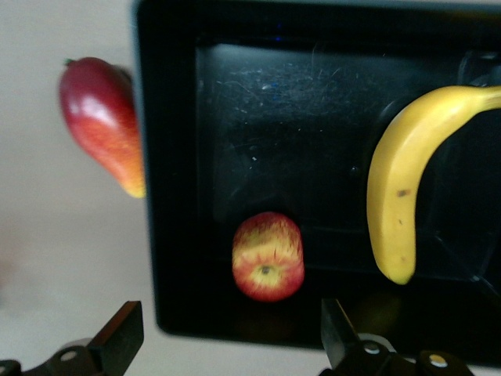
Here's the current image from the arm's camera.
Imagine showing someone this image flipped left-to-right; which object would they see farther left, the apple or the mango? The apple
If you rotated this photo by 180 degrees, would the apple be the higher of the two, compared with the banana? Yes
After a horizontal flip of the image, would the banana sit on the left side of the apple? Yes
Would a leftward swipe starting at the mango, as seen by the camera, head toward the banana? No
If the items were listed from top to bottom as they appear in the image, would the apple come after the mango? Yes
